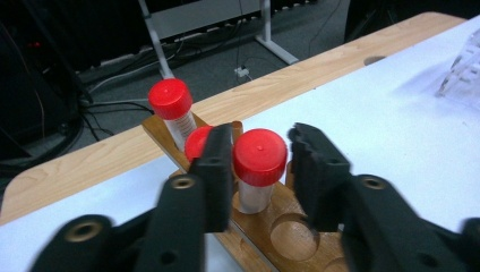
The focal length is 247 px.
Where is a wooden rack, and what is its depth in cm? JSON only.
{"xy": [283, 233], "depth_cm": 10.4}
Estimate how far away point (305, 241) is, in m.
0.109
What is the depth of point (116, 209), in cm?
24.2
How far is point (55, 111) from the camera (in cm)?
116.2
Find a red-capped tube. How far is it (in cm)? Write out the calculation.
Position in the image: (258, 170)
Endpoints: (235, 171), (284, 171)
Size in pixels = 284 - 235 = 49 px
Real size: about 1.7 cm
Depth = focal length * real size / size in pixels = 247 * 1.7 / 49 = 8.6 cm
